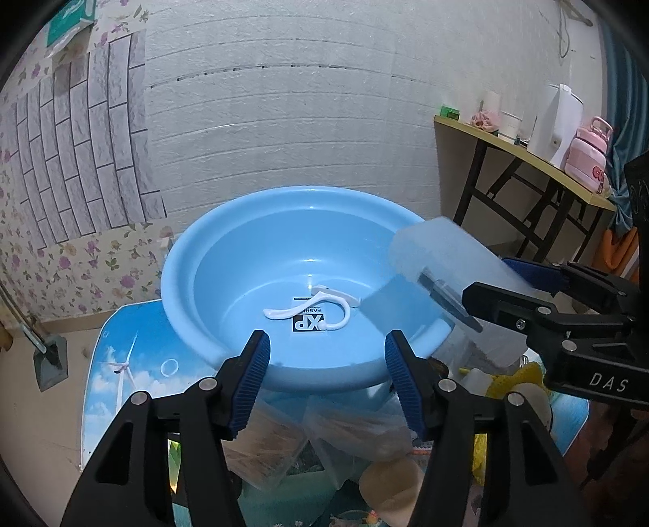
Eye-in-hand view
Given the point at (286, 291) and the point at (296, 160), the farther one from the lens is the point at (296, 160).
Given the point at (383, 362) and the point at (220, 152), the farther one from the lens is the point at (220, 152).
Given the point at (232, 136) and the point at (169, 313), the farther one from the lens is the point at (232, 136).
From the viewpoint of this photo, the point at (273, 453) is 146 mm away.
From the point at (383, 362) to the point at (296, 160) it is 673 mm.
